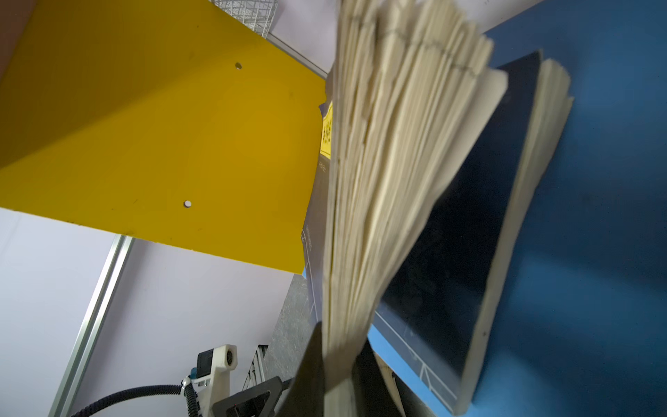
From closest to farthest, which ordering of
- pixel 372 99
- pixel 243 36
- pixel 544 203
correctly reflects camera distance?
pixel 372 99 → pixel 544 203 → pixel 243 36

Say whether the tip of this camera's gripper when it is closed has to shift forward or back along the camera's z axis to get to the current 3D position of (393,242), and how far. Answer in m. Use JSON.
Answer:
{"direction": "back", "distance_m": 0.025}

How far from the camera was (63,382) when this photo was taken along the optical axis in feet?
1.617

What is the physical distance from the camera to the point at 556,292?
84 millimetres

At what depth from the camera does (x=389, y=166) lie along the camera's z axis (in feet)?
0.210

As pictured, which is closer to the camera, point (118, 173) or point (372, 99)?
point (372, 99)

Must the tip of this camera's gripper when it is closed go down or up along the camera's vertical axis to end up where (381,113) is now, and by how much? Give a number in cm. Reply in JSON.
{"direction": "up", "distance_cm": 7.2}

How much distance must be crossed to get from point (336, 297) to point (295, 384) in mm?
23

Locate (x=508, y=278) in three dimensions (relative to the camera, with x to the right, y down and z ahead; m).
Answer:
(0.071, 0.030, 0.096)

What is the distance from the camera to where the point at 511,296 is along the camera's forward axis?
94 mm

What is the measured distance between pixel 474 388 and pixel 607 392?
0.040m

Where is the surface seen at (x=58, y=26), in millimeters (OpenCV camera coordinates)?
(-199, -116, 167)

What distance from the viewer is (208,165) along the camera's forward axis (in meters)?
0.216

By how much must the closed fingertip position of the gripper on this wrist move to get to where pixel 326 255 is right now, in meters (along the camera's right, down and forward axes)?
(-0.002, -0.035, -0.024)

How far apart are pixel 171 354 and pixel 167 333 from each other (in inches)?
2.24

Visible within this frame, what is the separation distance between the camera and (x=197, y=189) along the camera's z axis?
0.698 feet

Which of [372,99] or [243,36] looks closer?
[372,99]

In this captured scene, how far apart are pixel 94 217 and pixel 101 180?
0.090 ft

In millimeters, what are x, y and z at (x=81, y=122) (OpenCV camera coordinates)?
(-192, -55, 176)

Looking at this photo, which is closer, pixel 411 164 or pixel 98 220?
pixel 411 164

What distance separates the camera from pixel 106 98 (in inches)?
7.14

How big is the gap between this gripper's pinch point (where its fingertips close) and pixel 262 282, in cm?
62.8

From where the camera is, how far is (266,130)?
9.38 inches

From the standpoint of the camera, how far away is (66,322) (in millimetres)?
493

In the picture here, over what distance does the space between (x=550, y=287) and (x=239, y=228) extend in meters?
0.226

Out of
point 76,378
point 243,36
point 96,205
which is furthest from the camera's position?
point 76,378

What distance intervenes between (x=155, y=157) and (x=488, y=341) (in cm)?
25.4
